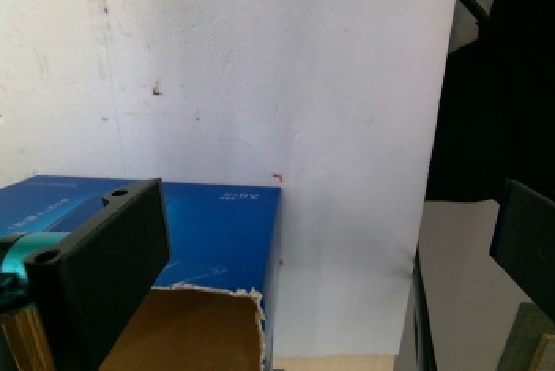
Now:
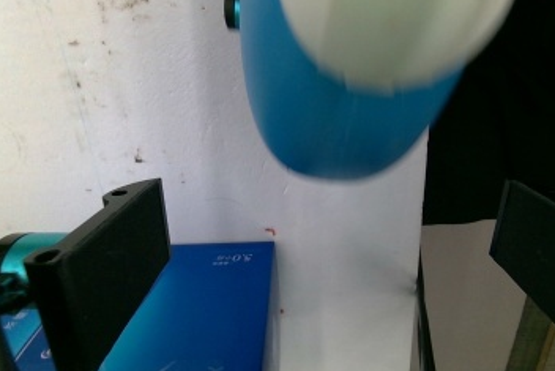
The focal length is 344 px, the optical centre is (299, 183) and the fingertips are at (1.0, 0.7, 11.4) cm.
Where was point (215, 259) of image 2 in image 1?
[221, 195]
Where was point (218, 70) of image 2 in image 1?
[243, 7]
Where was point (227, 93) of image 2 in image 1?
[250, 32]
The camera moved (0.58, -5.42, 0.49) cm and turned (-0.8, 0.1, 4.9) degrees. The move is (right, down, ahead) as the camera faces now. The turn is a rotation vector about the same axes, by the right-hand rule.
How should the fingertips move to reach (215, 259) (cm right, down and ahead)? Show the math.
In image 1: (221, 195)
Lens distortion: small
Corrected for the turn = (221, 195) rotated by (0.8, -0.1, -4.9) degrees = (222, 197)
Shift in y = 197 - 259 = -62 px
Pixels from centre = 197 - 183 = 14 px
Depth = (focal length * move down - pixels from centre * move ahead) / shift = (344 * (-5.42) - 14 * 0.49) / (-62) = (-1864.48 - 6.86) / (-62) = -1871.34 / (-62) = 30.2 cm
Right of the camera = (x - centre x) * depth / focal length = (215 - 299) * 30.2 / 344 = -7.4 cm
Down from the camera = (y - centre y) * depth / focal length = (259 - 183) * 30.2 / 344 = 6.7 cm
Offset = (right, down, depth) - fingertips = (-7.4, 6.7, 30.2) - (1.0, 0.7, 11.4) = (-8.4, 6.0, 18.8) cm
Between the fingers? no
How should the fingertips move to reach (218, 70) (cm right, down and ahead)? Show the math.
In image 1: (243, 7)
Lens distortion: small
Corrected for the turn = (243, 7) rotated by (0.8, -0.1, -4.9) degrees = (227, 6)
Shift in y = 6 - 70 = -64 px
Pixels from centre = 6 - 183 = -177 px
Depth = (focal length * move down - pixels from centre * move ahead) / shift = (344 * (-5.42) - (-177) * 0.49) / (-64) = (-1864.48 - (-86.73)) / (-64) = -1777.75 / (-64) = 27.8 cm
Right of the camera = (x - centre x) * depth / focal length = (218 - 299) * 27.8 / 344 = -6.5 cm
Down from the camera = (y - centre y) * depth / focal length = (70 - 183) * 27.8 / 344 = -9.1 cm
Offset = (right, down, depth) - fingertips = (-6.5, -9.1, 27.8) - (1.0, 0.7, 11.4) = (-7.5, -9.8, 16.4) cm
Between the fingers? no
